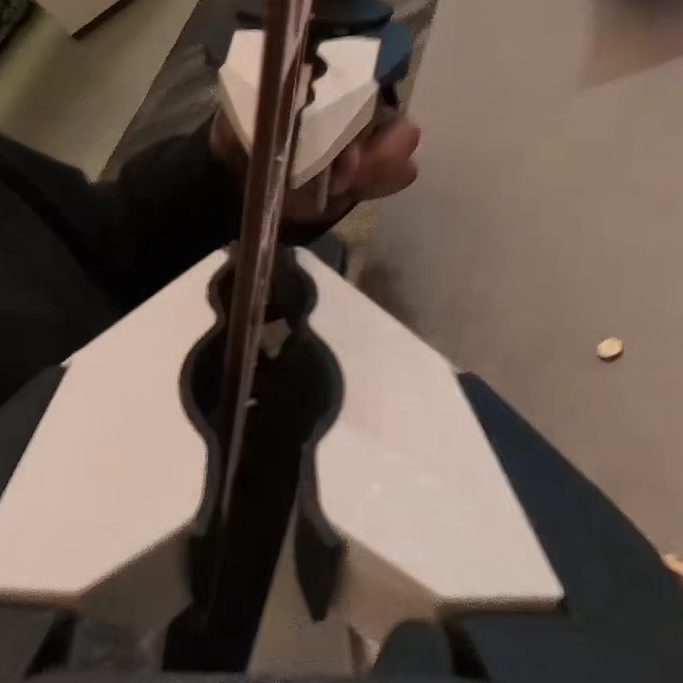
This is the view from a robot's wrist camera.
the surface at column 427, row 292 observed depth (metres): 0.345
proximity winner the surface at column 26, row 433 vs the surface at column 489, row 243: surface at column 26, row 433
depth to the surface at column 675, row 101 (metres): 0.320
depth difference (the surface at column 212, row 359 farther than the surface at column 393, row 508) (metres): 0.026
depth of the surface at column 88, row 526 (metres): 0.068
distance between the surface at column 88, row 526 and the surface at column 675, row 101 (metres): 0.346
